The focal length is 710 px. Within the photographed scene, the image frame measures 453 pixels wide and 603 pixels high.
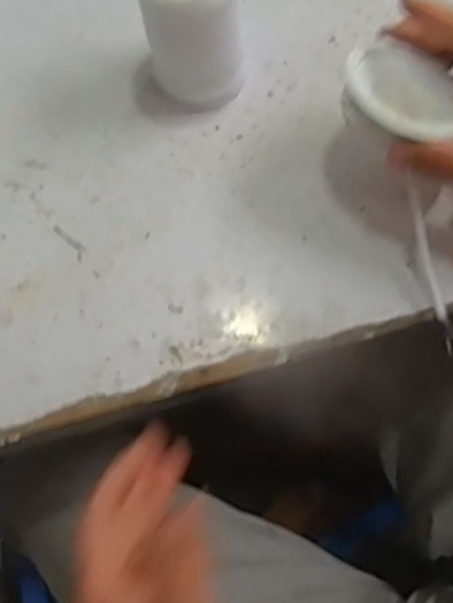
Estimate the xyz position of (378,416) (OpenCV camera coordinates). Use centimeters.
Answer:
(12.7, 9.4, 62.8)

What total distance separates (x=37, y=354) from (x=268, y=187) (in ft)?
0.570

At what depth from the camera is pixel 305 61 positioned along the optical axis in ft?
1.545

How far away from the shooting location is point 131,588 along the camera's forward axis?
0.345 metres

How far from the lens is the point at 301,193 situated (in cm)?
44.6

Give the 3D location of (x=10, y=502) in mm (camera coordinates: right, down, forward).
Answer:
(-173, 158, 579)

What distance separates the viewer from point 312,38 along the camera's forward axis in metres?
0.474

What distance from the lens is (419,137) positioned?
14.28 inches

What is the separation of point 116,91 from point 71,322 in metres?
0.160

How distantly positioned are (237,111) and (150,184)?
7.7cm

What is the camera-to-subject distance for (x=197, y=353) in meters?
0.418

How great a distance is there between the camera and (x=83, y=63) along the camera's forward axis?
465 millimetres

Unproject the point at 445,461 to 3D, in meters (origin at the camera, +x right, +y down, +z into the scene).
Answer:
(0.156, 0.112, 0.544)

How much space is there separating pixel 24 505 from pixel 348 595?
9.80 inches

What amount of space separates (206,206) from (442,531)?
0.877 ft

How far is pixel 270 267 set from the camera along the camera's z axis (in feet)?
1.425

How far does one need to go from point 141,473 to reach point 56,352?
84 mm

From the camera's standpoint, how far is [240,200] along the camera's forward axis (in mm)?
443
